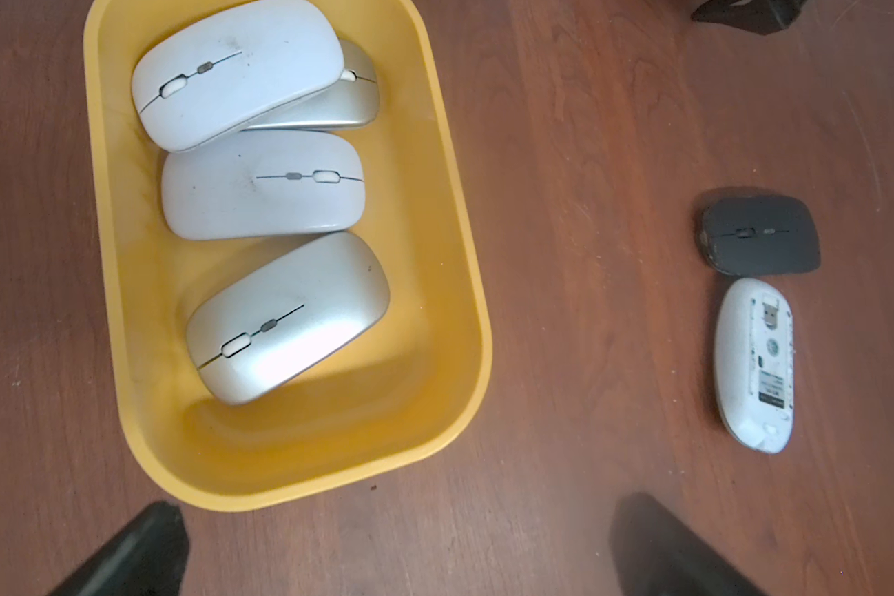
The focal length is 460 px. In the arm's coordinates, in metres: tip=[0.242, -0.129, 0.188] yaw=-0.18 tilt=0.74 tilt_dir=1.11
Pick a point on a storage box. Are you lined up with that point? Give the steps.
Storage box: at (389, 399)
Going straight down, the gripper lands at: (328, 422)
Error right in the picture ≈ 0.036 m
Error up in the picture ≈ 0.011 m
Picture right, in the arm's axes = (cos(yaw), sin(yaw)) = (cos(-0.18), sin(-0.18)) = (0.984, -0.179)
Picture up, in the arm's axes = (-sin(yaw), cos(yaw)) = (0.179, 0.984)
Move = error right · picture right + error up · picture up = 0.036 · (0.984, -0.179) + 0.011 · (0.179, 0.984) = (0.037, 0.004) m
Goal = tip + move = (0.242, -0.129) + (0.037, 0.004) = (0.279, -0.125) m
Distance to move = √(0.037² + 0.004²) = 0.037 m
Lined up (within 0.02 m)? 0.037 ≥ 0.02, so no
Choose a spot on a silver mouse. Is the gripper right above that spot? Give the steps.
Silver mouse: at (311, 301)
Going straight down, the gripper lands at: (328, 422)
Error right in the picture ≈ -0.013 m
Error up in the picture ≈ 0.060 m
Picture right, in the arm's axes = (cos(yaw), sin(yaw)) = (cos(-0.18), sin(-0.18)) = (0.984, -0.179)
Picture up, in the arm's axes = (-sin(yaw), cos(yaw)) = (0.179, 0.984)
Move = error right · picture right + error up · picture up = -0.013 · (0.984, -0.179) + 0.060 · (0.179, 0.984) = (-0.002, 0.061) m
Goal = tip + move = (0.242, -0.129) + (-0.002, 0.061) = (0.240, -0.068) m
Distance to move = √((-0.002)² + 0.061²) = 0.061 m
Lined up (within 0.02 m)? 0.061 ≥ 0.02, so no
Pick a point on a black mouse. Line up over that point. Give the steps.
Black mouse: at (756, 232)
Going straight down, the gripper lands at: (328, 422)
Error right in the picture ≈ 0.318 m
Error up in the picture ≈ 0.122 m
Picture right, in the arm's axes = (cos(yaw), sin(yaw)) = (cos(-0.18), sin(-0.18)) = (0.984, -0.179)
Picture up, in the arm's axes = (-sin(yaw), cos(yaw)) = (0.179, 0.984)
Move = error right · picture right + error up · picture up = 0.318 · (0.984, -0.179) + 0.122 · (0.179, 0.984) = (0.335, 0.063) m
Goal = tip + move = (0.242, -0.129) + (0.335, 0.063) = (0.577, -0.066) m
Distance to move = √(0.335² + 0.063²) = 0.341 m
Lined up before moving (within 0.02 m)? 0.341 ≥ 0.02, so no
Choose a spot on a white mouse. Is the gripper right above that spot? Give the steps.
White mouse: at (256, 57)
Going straight down, the gripper lands at: (328, 422)
Error right in the picture ≈ -0.048 m
Error up in the picture ≈ 0.173 m
Picture right, in the arm's axes = (cos(yaw), sin(yaw)) = (cos(-0.18), sin(-0.18)) = (0.984, -0.179)
Picture up, in the arm's axes = (-sin(yaw), cos(yaw)) = (0.179, 0.984)
Move = error right · picture right + error up · picture up = -0.048 · (0.984, -0.179) + 0.173 · (0.179, 0.984) = (-0.016, 0.179) m
Goal = tip + move = (0.242, -0.129) + (-0.016, 0.179) = (0.226, 0.050) m
Distance to move = √((-0.016)² + 0.179²) = 0.180 m
Lined up (within 0.02 m)? 0.180 ≥ 0.02, so no
